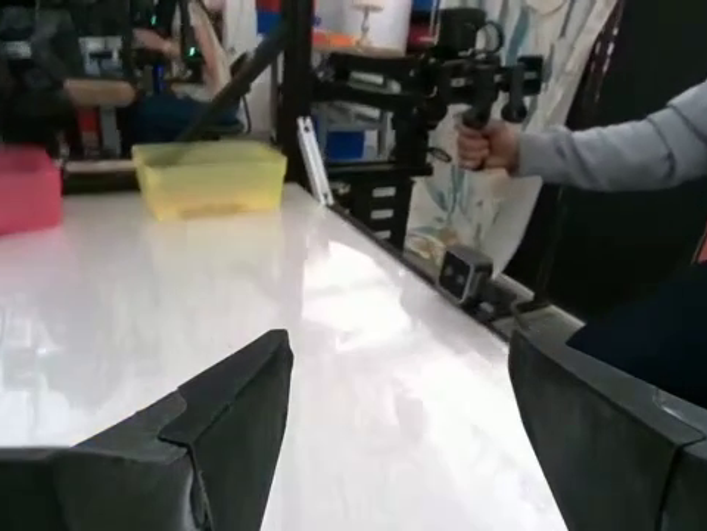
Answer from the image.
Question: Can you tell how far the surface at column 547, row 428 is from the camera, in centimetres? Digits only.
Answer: 8.8

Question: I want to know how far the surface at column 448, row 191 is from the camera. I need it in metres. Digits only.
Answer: 2.777

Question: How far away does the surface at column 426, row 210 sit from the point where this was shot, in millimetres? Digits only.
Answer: 2981

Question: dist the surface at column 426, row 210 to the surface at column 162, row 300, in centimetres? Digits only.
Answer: 265.8

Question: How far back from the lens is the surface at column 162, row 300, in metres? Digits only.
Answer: 0.423

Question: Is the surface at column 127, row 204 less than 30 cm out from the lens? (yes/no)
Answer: no

